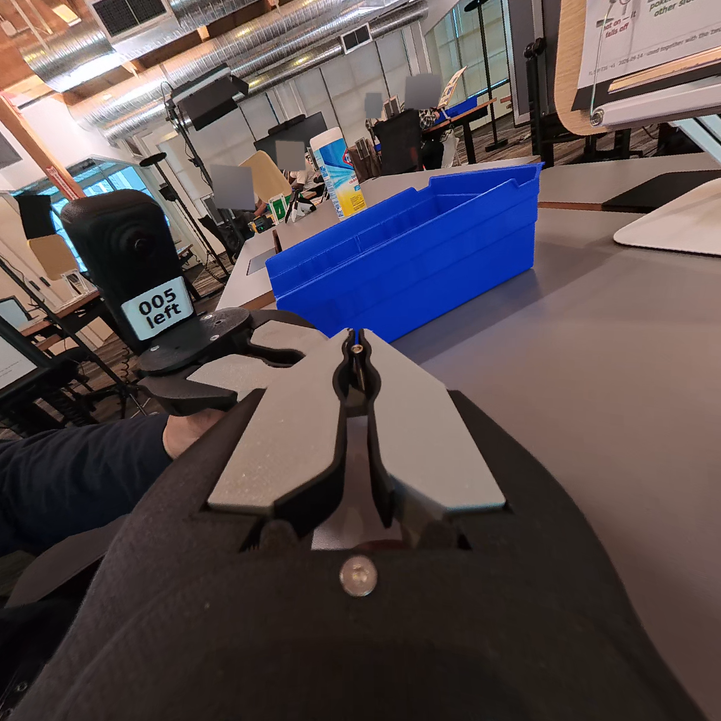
[INFO] measured depth of the blue divided bin at (408,270): 30.0 centimeters
[INFO] depth at the wipes canister at (339,174): 80.0 centimeters
[INFO] nearest to cam (the surface at (465,364)|the surface at (4,316)): the surface at (465,364)
[INFO] camera proximity the surface at (319,227) vs the surface at (157,384): the surface at (157,384)
